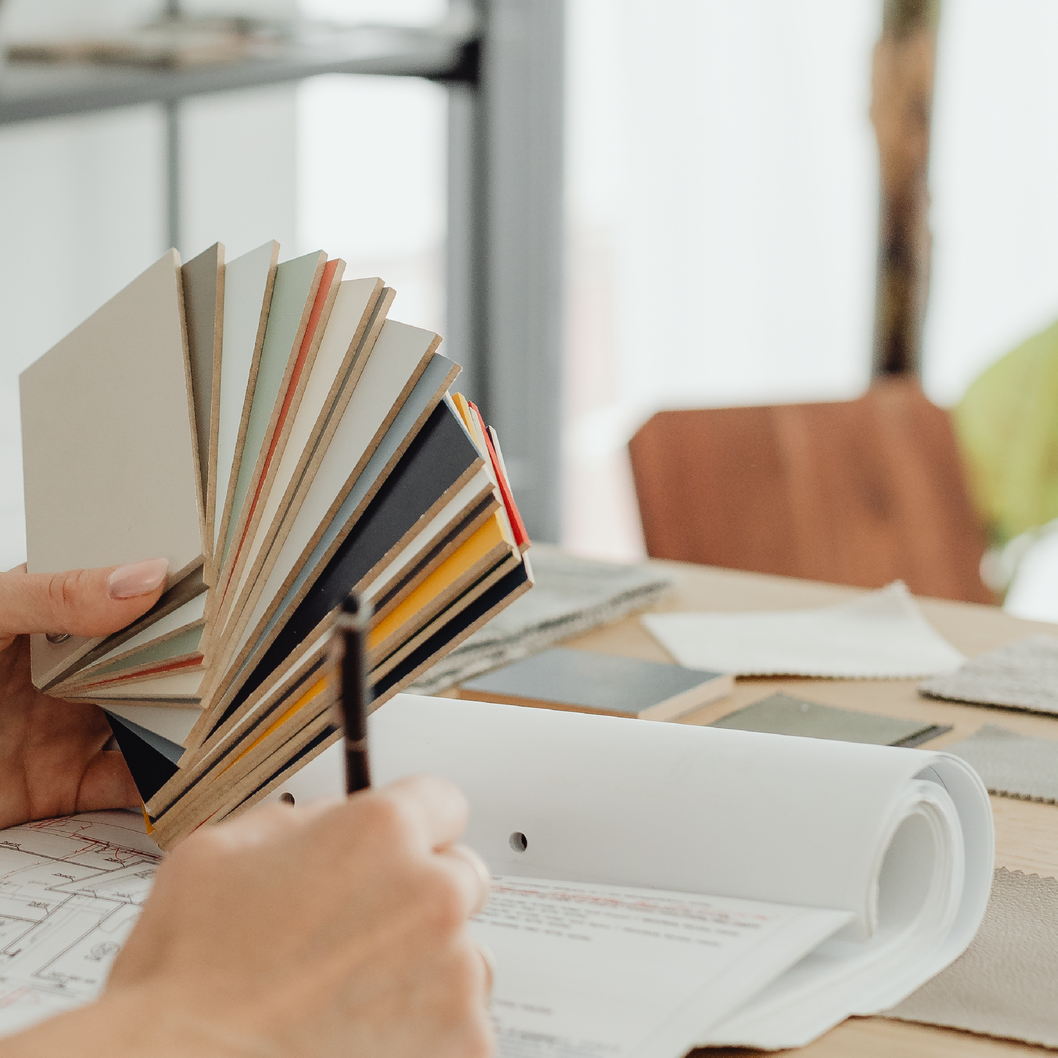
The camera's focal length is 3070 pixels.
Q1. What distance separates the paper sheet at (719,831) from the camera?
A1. ~962 mm

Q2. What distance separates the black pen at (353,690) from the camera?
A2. ~830 mm

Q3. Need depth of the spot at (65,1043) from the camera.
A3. ~812 mm

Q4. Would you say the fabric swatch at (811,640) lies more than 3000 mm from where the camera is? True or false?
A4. false

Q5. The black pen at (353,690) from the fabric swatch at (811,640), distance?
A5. ~502 mm

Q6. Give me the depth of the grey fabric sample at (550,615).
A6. ~1304 mm

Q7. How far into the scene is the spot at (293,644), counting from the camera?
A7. ~953 mm

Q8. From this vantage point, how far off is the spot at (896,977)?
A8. ~920 mm

